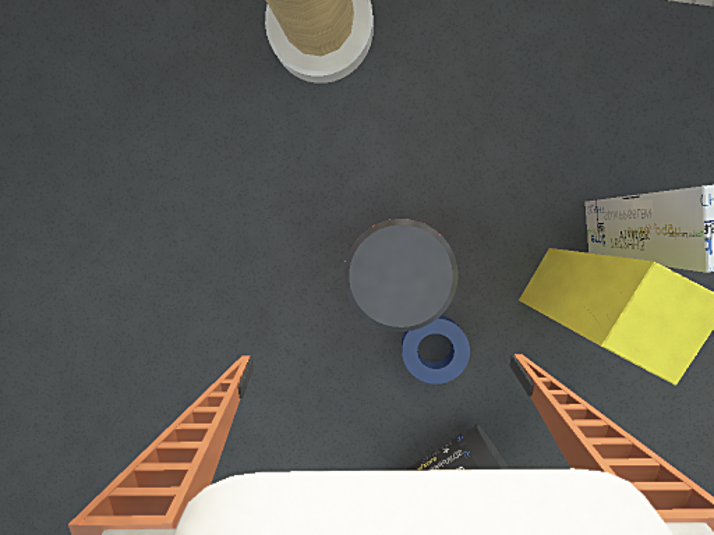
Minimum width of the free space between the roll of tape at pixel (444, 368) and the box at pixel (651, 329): 0.057 m
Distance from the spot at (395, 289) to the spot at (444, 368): 0.131 m
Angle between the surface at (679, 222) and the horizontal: 90 deg
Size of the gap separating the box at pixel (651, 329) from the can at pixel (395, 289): 0.077 m
